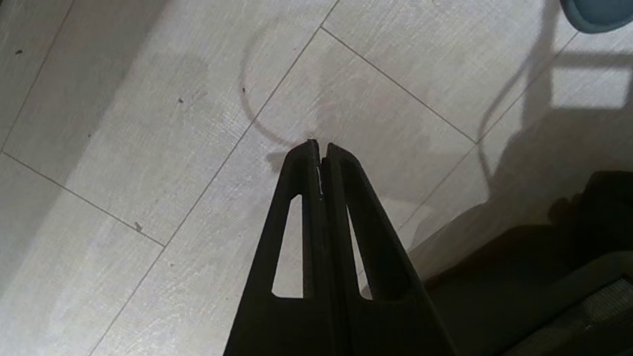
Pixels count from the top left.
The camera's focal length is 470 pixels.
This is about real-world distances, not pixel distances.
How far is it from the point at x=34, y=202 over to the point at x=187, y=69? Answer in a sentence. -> In the real scene, the point at x=34, y=202 and the point at x=187, y=69 are separated by 21.9 centimetres, point to point.
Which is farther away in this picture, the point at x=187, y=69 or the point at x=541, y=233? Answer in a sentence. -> Seen from the camera, of the point at x=187, y=69 and the point at x=541, y=233 the further one is the point at x=541, y=233.
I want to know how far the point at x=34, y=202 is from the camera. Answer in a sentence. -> The estimated depth of the point at x=34, y=202 from the camera is 46.2 centimetres.
